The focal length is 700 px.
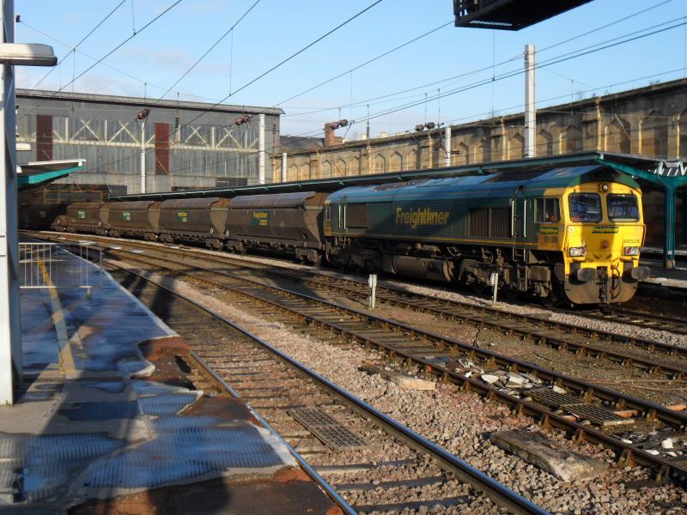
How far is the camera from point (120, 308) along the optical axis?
48.8 feet

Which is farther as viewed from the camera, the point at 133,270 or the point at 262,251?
the point at 262,251

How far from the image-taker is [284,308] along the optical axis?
16.5 meters

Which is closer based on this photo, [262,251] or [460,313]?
[460,313]

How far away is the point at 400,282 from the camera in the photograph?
76.3 feet

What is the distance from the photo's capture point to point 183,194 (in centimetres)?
4672

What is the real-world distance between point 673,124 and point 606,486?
28.8 metres

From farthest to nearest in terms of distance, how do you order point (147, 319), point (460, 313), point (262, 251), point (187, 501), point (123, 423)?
point (262, 251), point (460, 313), point (147, 319), point (123, 423), point (187, 501)

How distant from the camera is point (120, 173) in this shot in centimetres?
6272

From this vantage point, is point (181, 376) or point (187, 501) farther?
point (181, 376)

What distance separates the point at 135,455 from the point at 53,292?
41.3 ft

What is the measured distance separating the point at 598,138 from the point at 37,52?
3337 centimetres

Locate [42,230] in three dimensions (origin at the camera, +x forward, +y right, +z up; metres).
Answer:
(66.00, -28.24, 2.54)

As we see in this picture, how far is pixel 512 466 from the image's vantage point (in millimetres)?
6707

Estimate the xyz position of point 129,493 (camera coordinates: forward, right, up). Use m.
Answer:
(5.15, -1.57, -1.73)

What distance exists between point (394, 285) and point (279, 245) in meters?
10.6

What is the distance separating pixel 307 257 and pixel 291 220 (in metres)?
1.73

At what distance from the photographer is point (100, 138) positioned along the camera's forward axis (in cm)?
6125

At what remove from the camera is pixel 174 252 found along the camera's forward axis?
36.9m

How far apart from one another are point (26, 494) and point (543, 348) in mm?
9480

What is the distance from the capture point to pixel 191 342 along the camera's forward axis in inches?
504

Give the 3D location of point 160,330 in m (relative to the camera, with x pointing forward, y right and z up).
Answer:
(12.30, -3.21, -1.27)

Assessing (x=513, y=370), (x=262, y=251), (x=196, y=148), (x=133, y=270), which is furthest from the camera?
(x=196, y=148)
